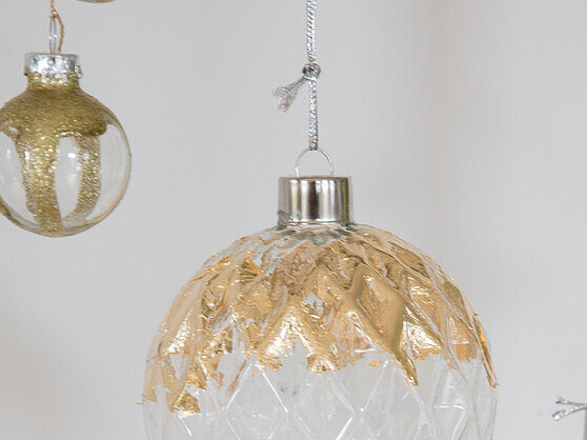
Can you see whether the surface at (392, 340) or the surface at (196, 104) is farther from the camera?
the surface at (196, 104)

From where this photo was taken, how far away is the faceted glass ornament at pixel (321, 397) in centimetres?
approximately 36.6cm

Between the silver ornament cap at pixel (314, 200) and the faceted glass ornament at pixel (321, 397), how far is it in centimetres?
approximately 5.1cm

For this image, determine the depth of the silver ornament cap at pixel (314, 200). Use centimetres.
approximately 39.1cm

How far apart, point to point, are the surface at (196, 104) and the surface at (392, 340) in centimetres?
approximately 20.2cm

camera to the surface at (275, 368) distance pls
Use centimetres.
approximately 36.7cm

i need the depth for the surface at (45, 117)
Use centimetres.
approximately 38.4cm

